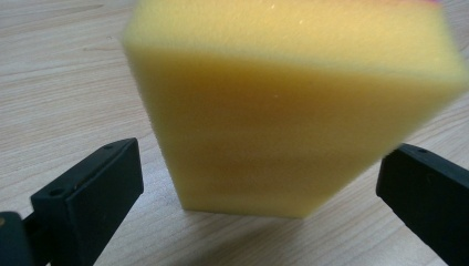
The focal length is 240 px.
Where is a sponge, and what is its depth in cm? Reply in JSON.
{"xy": [288, 105], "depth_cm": 5.4}
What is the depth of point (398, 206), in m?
0.081
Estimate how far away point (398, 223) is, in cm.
14.0
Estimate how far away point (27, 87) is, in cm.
16.9
